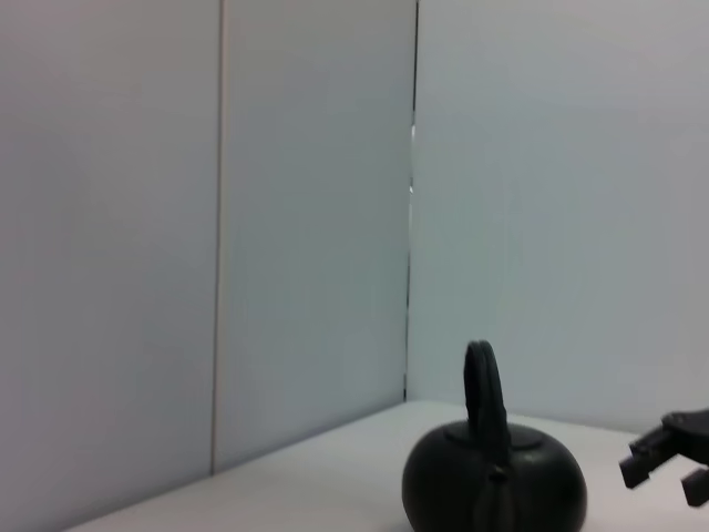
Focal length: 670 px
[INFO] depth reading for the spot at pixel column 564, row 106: 85 centimetres.
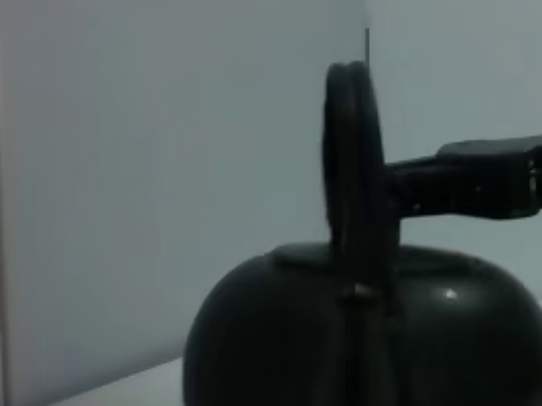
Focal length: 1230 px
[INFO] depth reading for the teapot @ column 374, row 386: 37 centimetres.
